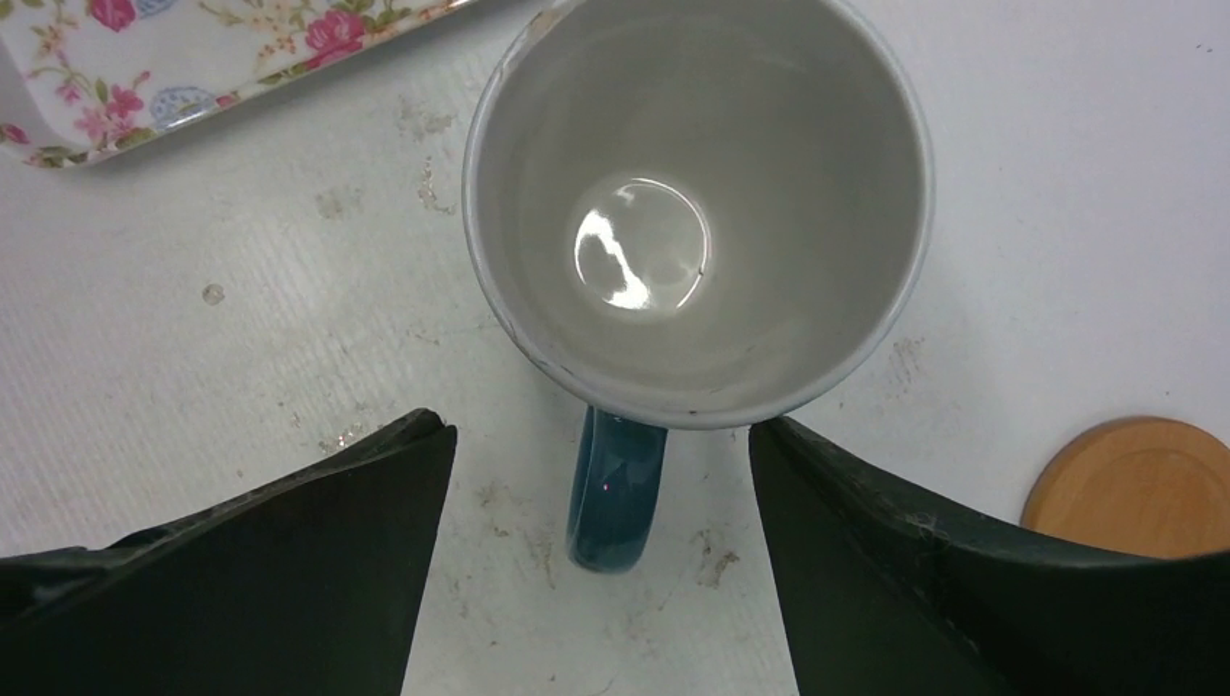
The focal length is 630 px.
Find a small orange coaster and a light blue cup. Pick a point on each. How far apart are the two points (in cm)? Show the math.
Small orange coaster: pixel (1129, 496), depth ≈ 22.2 cm
Light blue cup: pixel (698, 196), depth ≈ 19.9 cm
Difference across the image ≈ 18.7 cm
Depth difference = 22.2 - 19.9 = 2.3 cm
Total distance = sqrt(difference across the image^2 + depth difference^2) = sqrt(18.7^2 + 2.3^2) = 18.8 cm
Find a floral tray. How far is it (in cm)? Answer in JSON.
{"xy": [121, 68], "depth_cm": 19.1}
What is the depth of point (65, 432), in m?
0.198
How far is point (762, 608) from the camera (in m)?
0.219
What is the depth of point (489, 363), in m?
0.207
